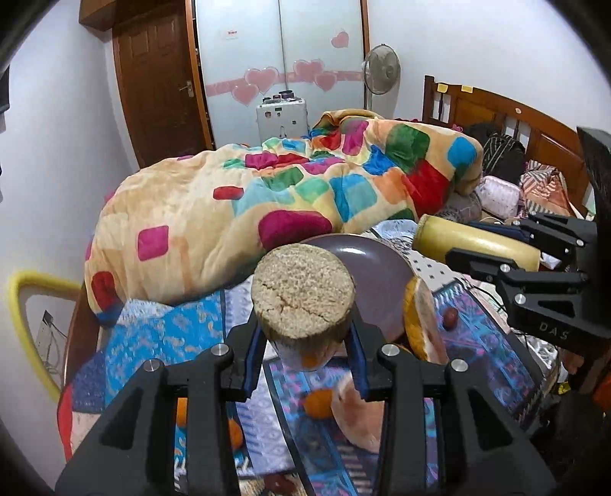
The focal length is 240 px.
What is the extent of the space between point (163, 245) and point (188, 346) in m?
0.298

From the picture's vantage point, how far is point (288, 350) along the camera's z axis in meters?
0.087

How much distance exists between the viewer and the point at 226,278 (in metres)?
0.448

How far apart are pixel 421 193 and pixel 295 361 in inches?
23.66

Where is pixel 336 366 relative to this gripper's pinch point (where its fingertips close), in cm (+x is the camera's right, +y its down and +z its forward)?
(3.1, 9.0, 8.9)

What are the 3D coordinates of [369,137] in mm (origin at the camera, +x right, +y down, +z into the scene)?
(218, -375, 733)

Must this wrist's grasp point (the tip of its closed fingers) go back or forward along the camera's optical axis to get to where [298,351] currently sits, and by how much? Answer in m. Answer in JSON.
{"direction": "back", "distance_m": 0.046}

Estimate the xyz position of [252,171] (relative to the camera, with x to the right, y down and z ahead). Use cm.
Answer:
(-18.4, -25.5, 76.1)

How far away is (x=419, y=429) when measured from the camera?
1.62 inches

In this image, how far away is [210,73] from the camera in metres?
1.373

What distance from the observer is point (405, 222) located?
0.478 meters

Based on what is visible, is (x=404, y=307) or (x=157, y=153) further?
(x=157, y=153)

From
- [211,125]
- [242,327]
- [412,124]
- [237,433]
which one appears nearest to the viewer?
[242,327]

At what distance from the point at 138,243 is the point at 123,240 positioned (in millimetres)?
74

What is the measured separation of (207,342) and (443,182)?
0.633 meters

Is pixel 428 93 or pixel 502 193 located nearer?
pixel 502 193

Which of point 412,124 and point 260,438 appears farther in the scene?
point 412,124

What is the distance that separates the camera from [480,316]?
0.230m

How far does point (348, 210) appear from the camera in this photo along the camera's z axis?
1.828ft

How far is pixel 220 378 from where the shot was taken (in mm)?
66

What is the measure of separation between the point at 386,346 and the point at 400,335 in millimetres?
177

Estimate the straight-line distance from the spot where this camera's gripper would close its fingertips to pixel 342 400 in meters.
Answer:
0.093

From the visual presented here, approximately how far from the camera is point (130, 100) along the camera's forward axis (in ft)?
5.125

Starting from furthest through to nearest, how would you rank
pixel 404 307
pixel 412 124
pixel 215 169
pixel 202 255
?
pixel 215 169 > pixel 412 124 > pixel 202 255 > pixel 404 307

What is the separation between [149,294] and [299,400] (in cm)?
43.3

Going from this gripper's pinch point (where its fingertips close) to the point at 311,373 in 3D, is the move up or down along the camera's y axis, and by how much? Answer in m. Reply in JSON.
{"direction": "down", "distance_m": 0.096}

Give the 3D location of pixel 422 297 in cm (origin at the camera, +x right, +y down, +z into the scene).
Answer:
(12.1, 5.4, 22.0)
